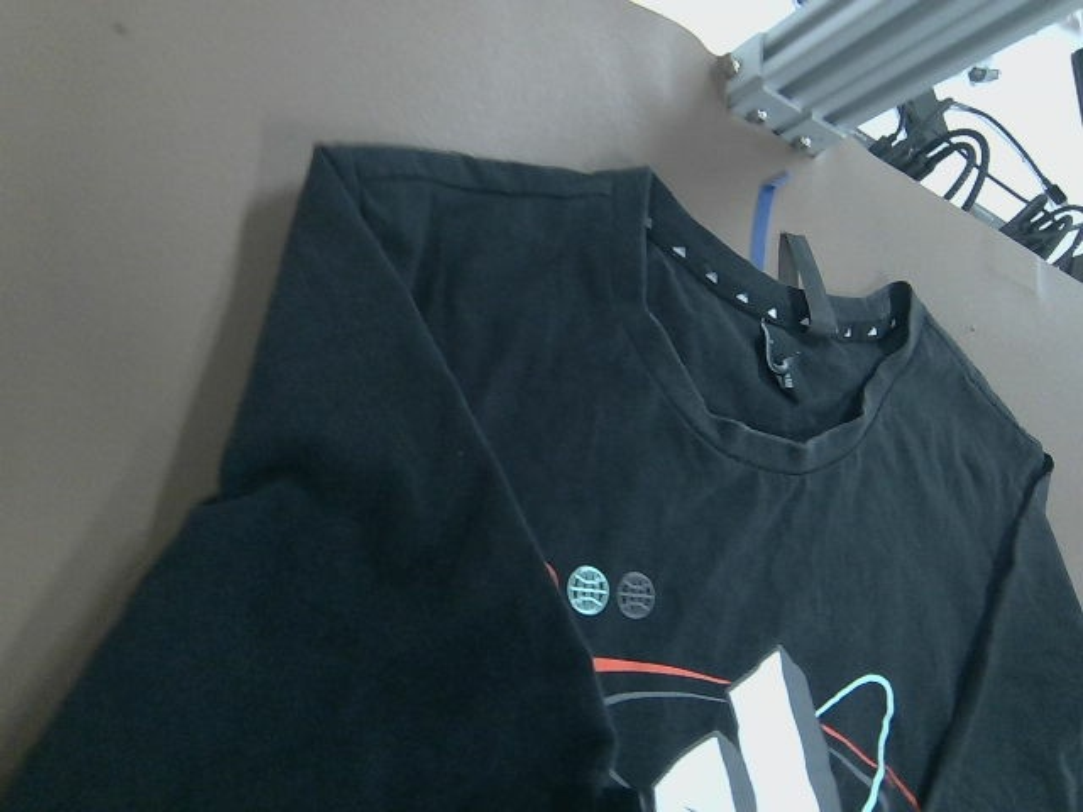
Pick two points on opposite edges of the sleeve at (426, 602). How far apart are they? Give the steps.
Physical size ≈ 12.7 cm
Endpoints: (211, 499), (595, 684)
Apparent size = √((595 − 211)² + (684 − 499)²) = 426 px
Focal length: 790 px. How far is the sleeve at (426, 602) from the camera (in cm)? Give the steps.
Distance from the camera = focal length × physical size / apparent size = 790 × 12.7 / 426 = 23.6 cm
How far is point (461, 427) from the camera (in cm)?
26.4
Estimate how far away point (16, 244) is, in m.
0.218
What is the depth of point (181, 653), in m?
0.215
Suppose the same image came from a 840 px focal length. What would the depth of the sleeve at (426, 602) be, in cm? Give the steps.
Distance from the camera = focal length × physical size / apparent size = 840 × 12.7 / 426 = 25.0 cm
